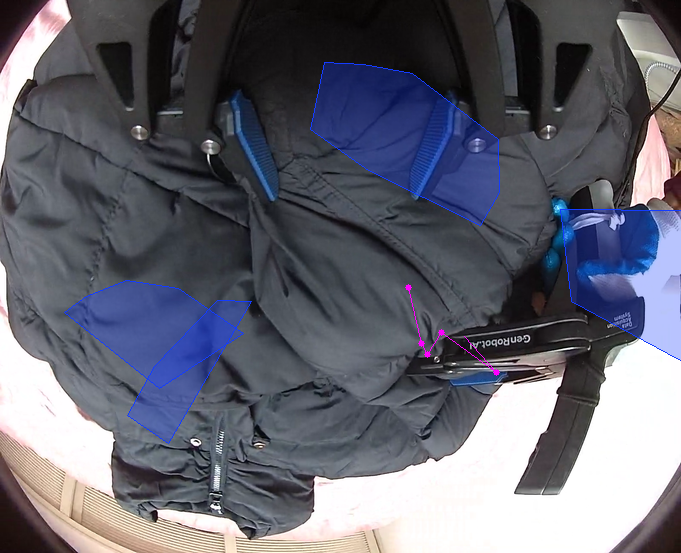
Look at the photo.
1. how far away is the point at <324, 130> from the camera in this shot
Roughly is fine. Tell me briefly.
Roughly 9cm.
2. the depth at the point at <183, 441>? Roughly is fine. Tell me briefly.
Depth: 17cm.
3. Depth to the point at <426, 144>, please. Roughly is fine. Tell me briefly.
Approximately 8cm.
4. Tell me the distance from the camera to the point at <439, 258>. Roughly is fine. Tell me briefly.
Maybe 11cm.
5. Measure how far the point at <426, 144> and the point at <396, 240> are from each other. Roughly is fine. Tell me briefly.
Looks like 4cm.
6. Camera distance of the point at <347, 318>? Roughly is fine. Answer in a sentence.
It's 11cm away.
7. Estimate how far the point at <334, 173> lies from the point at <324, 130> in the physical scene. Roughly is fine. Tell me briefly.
Just about 2cm.
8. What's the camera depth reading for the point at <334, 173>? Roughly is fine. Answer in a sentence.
The point at <334, 173> sits about 10cm away.
